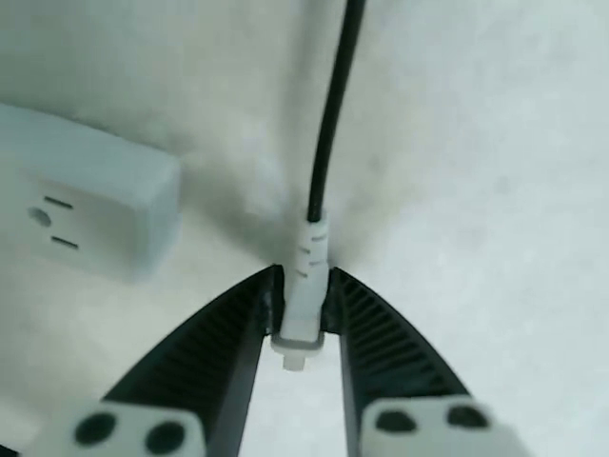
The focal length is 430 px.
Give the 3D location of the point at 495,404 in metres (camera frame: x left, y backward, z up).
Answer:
(-0.063, -0.151, -0.061)

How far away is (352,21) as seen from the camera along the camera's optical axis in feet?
0.25

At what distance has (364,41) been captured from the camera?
84mm

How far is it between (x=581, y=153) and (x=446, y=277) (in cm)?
4.4

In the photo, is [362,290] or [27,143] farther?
[362,290]

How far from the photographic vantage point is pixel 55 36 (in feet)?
0.29

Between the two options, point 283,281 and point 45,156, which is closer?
point 45,156

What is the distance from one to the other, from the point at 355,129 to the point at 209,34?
3.5cm

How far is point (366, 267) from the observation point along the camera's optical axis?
0.390 ft

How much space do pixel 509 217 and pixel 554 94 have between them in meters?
0.03

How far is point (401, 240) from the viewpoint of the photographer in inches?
4.41

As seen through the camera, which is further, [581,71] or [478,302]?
[478,302]

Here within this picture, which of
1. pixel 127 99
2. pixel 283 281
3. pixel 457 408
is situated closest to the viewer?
pixel 457 408

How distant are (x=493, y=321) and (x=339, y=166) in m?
0.07

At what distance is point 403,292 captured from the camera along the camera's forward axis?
4.84 inches

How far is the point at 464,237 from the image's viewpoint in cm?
10.9

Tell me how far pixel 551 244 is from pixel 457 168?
33 mm

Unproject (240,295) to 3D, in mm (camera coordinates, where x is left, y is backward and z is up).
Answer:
(19, -108, -17)

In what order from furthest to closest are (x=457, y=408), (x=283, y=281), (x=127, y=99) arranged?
(x=283, y=281) > (x=127, y=99) > (x=457, y=408)

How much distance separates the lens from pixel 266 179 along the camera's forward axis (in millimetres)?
105

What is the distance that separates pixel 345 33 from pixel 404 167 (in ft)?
0.11

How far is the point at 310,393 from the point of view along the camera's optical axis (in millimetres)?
160

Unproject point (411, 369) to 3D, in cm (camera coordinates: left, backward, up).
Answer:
(-2.0, -8.8, -2.9)
